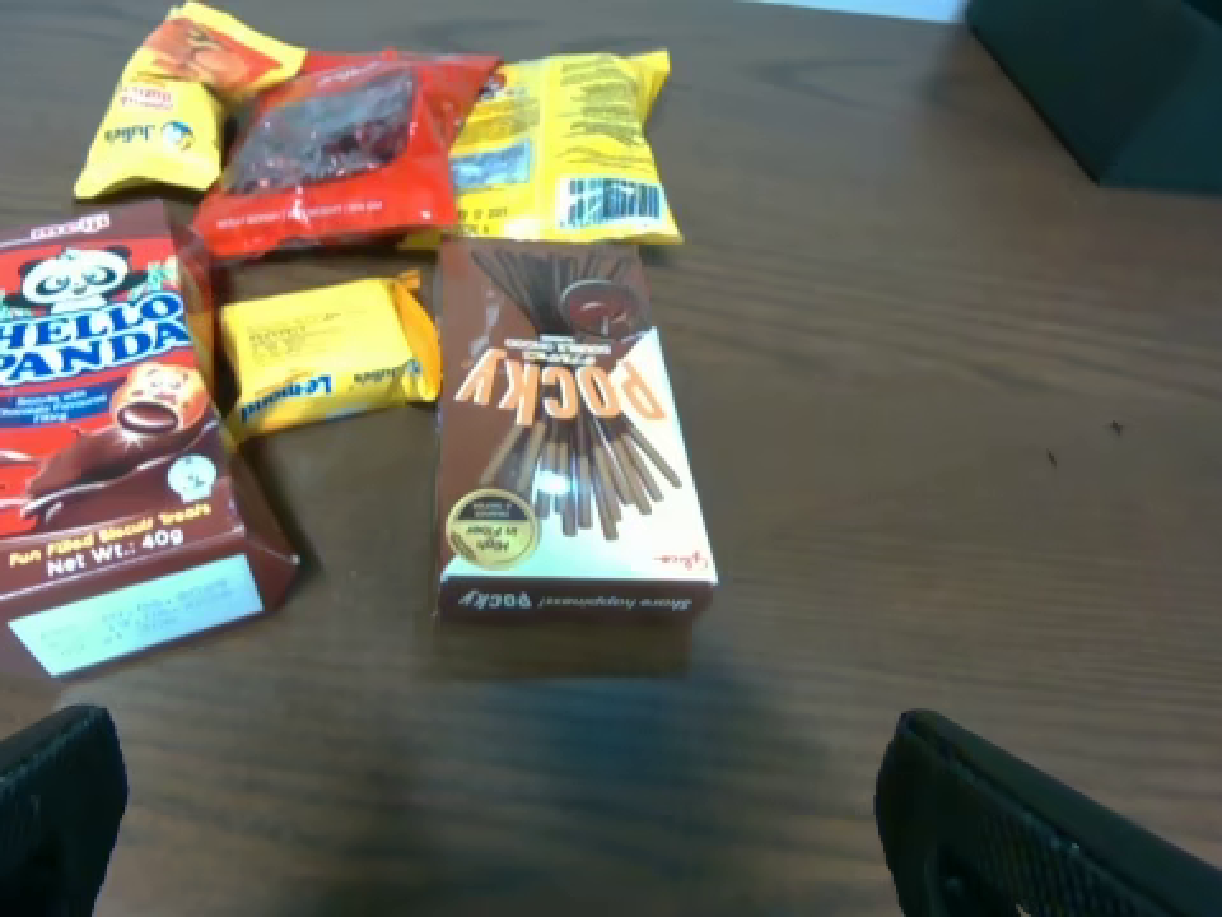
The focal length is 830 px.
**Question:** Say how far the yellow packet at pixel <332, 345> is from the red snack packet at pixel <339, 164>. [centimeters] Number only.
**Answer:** 8.9

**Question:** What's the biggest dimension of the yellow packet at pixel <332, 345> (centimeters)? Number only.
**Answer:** 6.4

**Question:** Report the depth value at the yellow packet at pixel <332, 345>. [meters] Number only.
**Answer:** 0.266

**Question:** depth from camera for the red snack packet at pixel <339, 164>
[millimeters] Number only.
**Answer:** 313

